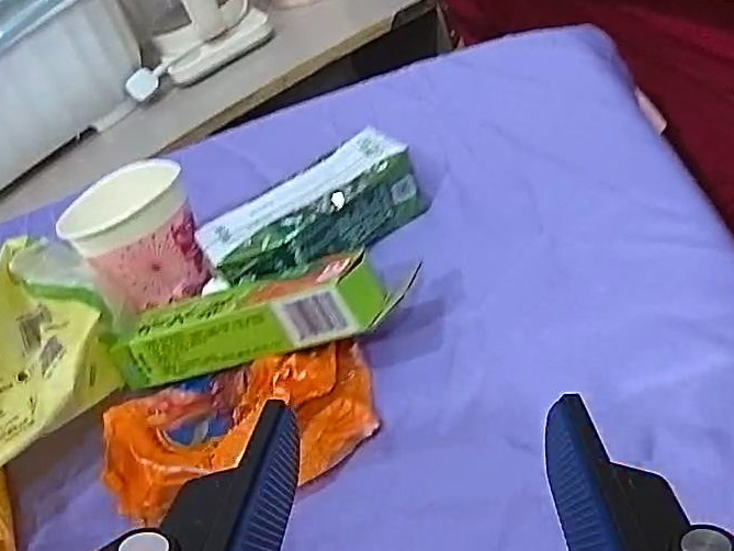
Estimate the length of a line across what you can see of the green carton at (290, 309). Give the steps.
True size: about 16.3 cm
Opposite edges: (114, 355), (414, 278)
Apparent size = sqrt((414 - 114)^2 + (355 - 278)^2) = 310 px
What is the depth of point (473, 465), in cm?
26.2
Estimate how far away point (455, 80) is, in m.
0.49
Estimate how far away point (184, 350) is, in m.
0.32
